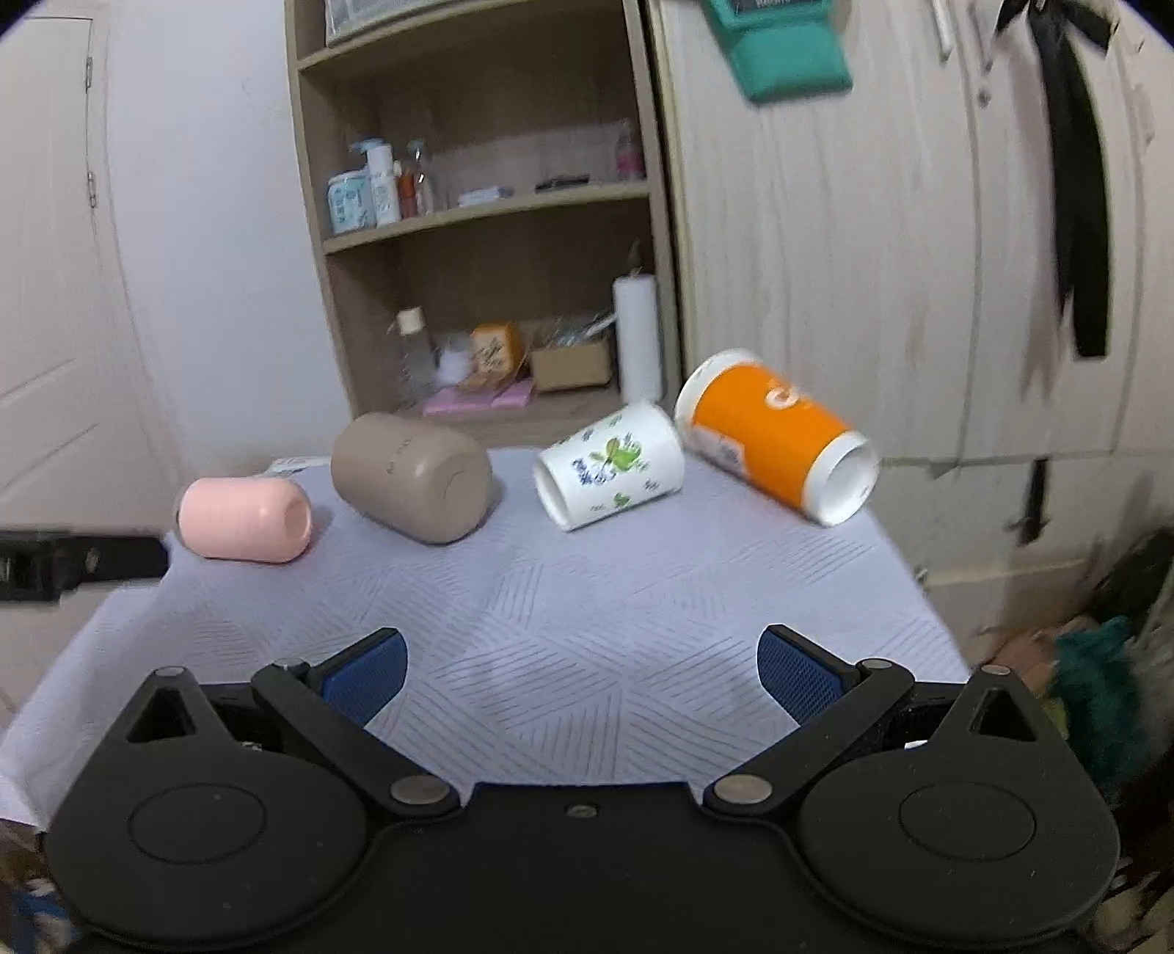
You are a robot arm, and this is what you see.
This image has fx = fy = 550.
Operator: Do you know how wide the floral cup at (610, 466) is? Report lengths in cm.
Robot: 5.8 centimetres
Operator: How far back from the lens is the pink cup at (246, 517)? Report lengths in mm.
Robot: 330 millimetres
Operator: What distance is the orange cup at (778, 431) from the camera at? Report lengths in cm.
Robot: 32.7 centimetres
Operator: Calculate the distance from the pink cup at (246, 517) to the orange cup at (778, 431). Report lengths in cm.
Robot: 35.9 centimetres
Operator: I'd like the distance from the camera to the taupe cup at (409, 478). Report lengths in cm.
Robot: 31.5 centimetres
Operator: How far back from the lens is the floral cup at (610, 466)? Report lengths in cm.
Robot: 32.7 centimetres
